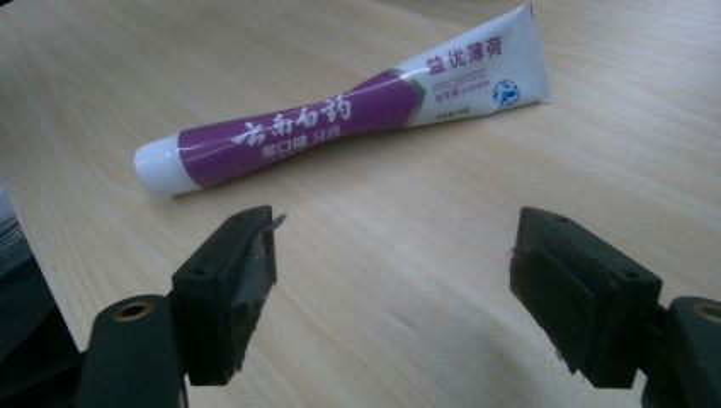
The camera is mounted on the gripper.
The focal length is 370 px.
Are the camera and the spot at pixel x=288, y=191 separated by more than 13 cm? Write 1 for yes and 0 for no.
1

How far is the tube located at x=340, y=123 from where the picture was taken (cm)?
Roughly 16.4 cm

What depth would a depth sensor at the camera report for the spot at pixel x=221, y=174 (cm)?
Roughly 17.4 cm

